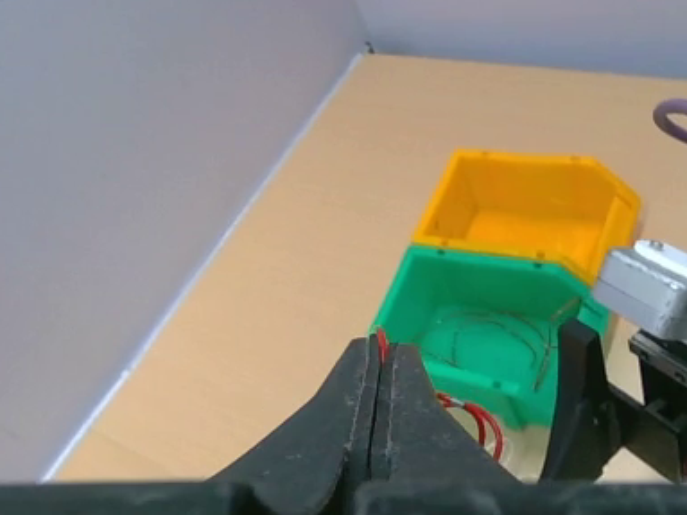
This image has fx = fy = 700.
(1) Range to the surface at 436,325?
Solution: 66.0 centimetres
(2) In this picture, how far from the camera is the surface at 626,69?
Solution: 81.3 centimetres
(3) How much depth separates the surface at 300,420 from the surface at 113,218?
Solution: 63.4 centimetres
